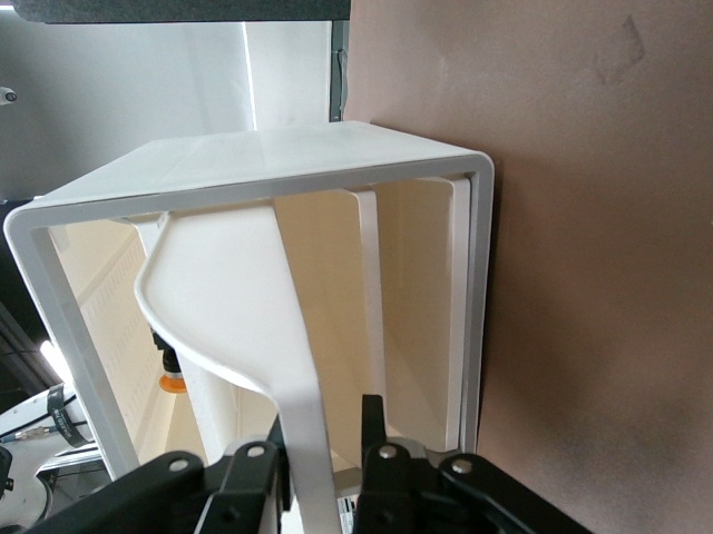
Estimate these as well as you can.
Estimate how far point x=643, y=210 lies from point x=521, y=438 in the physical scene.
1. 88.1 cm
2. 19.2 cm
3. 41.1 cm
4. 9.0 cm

2

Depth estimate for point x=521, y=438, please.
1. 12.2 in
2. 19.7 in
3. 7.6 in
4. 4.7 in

1

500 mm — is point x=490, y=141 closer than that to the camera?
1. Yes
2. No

1

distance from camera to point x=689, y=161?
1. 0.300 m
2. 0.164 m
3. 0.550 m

2

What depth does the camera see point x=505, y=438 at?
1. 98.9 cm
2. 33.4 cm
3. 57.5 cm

2

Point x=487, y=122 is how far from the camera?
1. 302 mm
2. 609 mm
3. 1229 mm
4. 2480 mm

1

